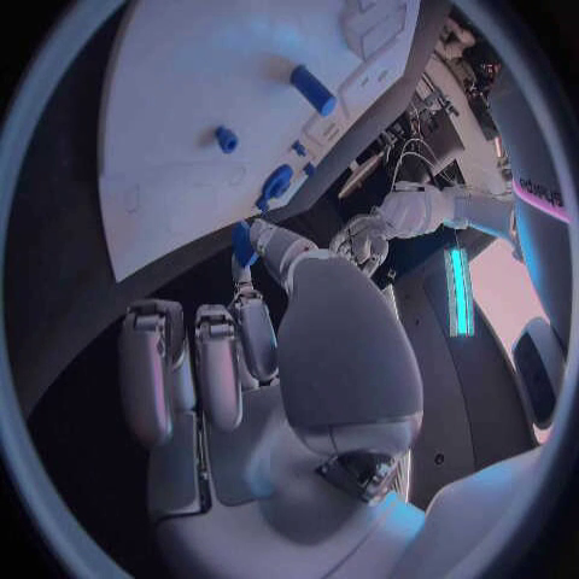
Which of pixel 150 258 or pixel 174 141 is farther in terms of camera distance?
pixel 150 258

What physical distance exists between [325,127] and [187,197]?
0.699ft

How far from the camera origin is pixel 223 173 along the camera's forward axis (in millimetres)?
151

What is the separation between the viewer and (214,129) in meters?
0.095

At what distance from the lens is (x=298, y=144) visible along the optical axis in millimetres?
201

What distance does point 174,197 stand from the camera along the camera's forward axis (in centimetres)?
12.1

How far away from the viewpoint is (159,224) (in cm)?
13.0

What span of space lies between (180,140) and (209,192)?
0.079 m

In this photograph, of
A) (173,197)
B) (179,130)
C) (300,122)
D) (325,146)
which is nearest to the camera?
(179,130)

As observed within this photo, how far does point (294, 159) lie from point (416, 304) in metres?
2.715

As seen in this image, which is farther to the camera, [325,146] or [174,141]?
[325,146]

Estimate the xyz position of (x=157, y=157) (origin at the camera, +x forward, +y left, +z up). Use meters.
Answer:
(0.076, 0.086, 0.072)

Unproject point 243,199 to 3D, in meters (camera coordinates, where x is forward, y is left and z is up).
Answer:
(0.233, 0.064, 0.112)

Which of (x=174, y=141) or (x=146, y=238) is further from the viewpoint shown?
(x=146, y=238)

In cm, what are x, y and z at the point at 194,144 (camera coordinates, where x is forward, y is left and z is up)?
(9.3, 6.8, 8.8)

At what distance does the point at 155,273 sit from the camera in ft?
0.635

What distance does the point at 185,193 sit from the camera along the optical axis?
12.9 centimetres

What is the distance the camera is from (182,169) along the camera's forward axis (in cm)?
10.4

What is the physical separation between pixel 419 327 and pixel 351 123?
2.352 metres

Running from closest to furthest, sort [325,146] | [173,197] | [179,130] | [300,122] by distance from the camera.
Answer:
[179,130]
[173,197]
[300,122]
[325,146]

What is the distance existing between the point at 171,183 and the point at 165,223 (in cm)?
4.4

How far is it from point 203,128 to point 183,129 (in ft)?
0.052

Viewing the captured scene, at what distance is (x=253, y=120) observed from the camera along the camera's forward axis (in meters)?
0.114
